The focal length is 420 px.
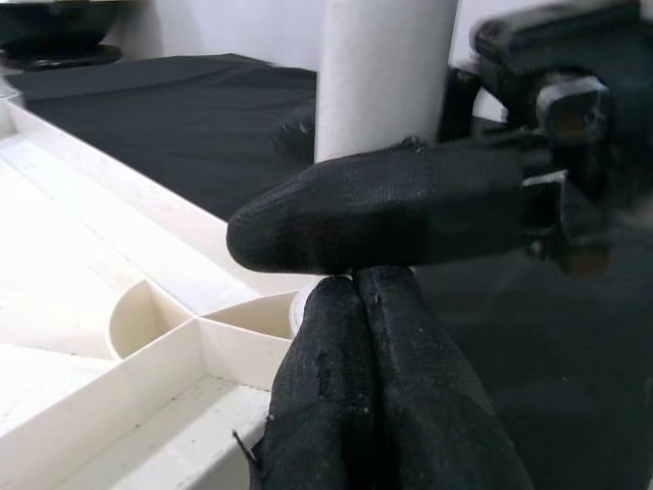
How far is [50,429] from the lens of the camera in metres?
0.118

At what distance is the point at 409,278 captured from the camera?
3.37 inches

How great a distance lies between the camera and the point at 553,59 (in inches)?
3.81

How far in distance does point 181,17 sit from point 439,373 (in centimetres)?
98.0

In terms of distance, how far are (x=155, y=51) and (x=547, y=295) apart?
0.972 metres

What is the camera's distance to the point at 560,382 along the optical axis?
6.78 inches

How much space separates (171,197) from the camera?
8.65 inches

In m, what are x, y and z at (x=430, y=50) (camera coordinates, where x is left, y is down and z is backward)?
(-0.024, -0.045, -0.095)

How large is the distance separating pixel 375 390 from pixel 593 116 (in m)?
0.080

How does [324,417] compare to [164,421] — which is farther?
[164,421]

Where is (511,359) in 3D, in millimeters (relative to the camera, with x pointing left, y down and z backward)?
(-82, 50, -182)

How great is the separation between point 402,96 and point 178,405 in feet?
0.393

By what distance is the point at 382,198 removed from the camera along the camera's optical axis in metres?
0.084

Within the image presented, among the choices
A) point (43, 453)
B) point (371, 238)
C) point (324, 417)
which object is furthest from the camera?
point (43, 453)

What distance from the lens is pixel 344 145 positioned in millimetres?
102

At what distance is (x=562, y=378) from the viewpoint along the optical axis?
17.4cm

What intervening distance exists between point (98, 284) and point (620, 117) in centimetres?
21.4

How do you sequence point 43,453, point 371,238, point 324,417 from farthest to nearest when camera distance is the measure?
point 43,453, point 371,238, point 324,417

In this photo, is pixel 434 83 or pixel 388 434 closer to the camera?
pixel 388 434

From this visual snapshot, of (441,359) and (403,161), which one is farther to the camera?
(403,161)

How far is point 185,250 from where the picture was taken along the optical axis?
21.9 centimetres

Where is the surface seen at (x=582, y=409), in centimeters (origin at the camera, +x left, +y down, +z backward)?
(-10.0, 6.4, -16.1)

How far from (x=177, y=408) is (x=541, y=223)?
0.405ft
